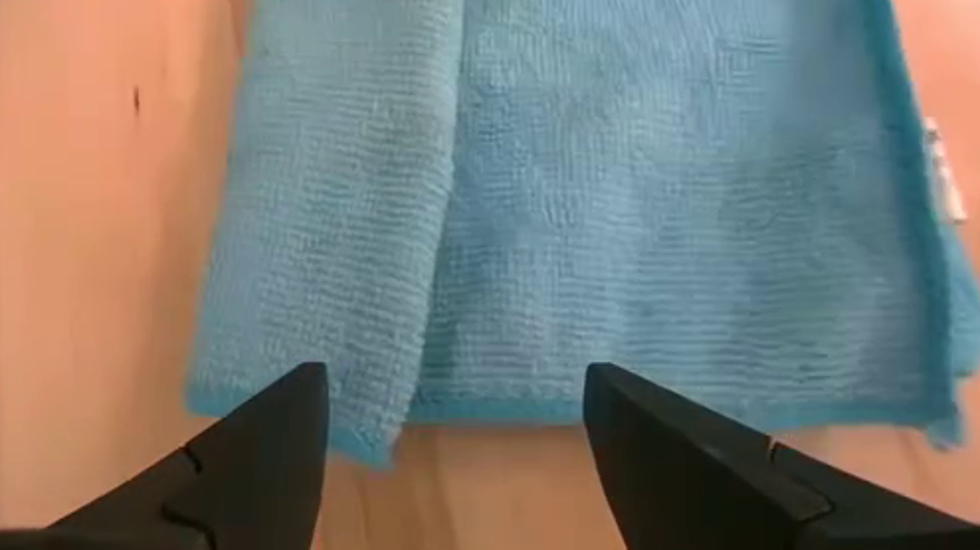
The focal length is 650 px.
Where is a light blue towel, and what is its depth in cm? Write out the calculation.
Pixel: (581, 167)
Edge pixels: (226, 194), (929, 194)
Apparent span = 929 - 226 = 703 px
Actual span: about 14.1 cm
Depth = focal length * actual span / apparent span = 650 * 14.1 / 703 = 13.0 cm
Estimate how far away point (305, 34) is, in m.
0.144
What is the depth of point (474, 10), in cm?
15.0
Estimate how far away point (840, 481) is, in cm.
6.7
